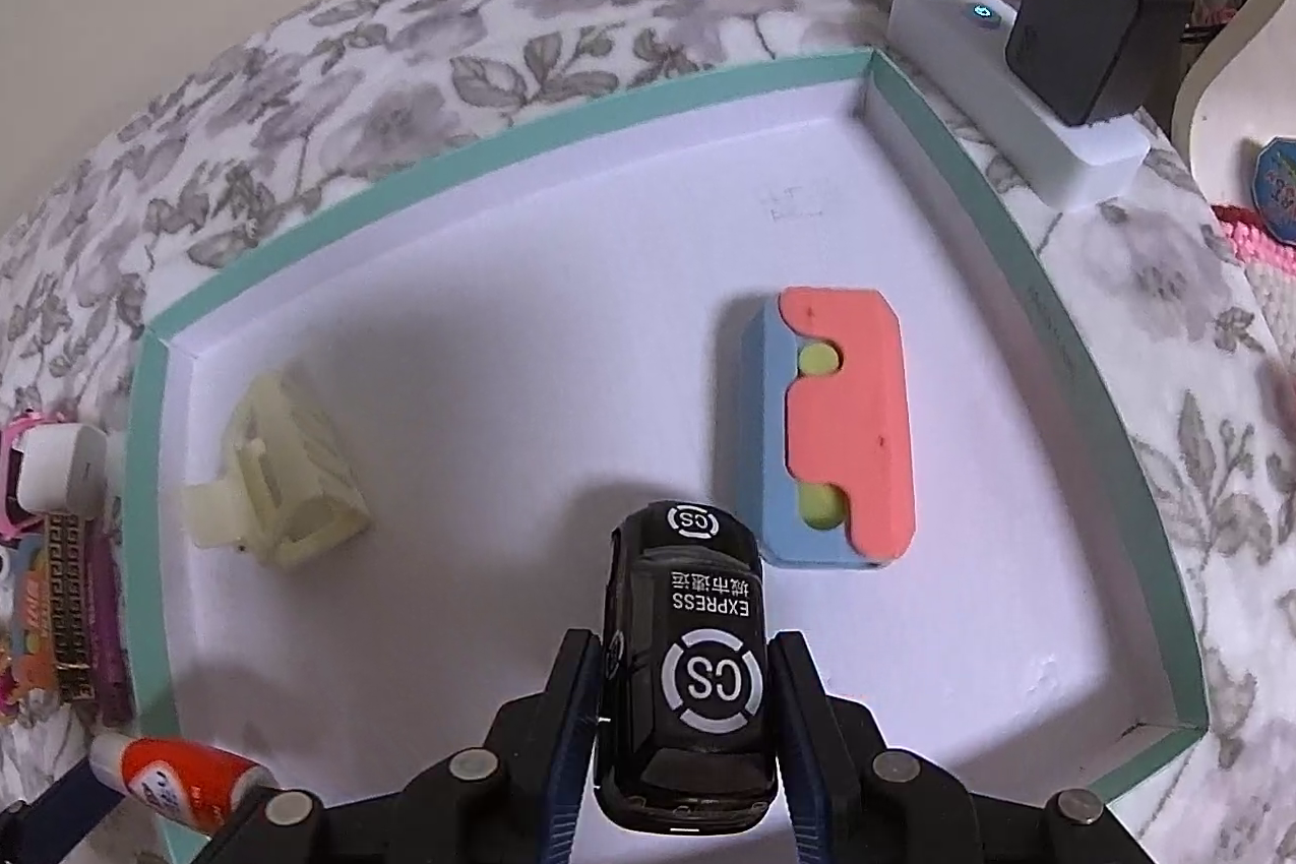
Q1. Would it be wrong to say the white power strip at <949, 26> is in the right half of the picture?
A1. No

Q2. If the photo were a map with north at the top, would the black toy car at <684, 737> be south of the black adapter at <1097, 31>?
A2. Yes

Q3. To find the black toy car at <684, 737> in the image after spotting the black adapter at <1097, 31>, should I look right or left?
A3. Left

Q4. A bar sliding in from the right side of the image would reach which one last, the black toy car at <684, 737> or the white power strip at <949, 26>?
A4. The black toy car

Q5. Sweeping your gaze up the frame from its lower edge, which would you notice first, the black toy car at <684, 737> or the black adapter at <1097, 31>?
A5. The black toy car

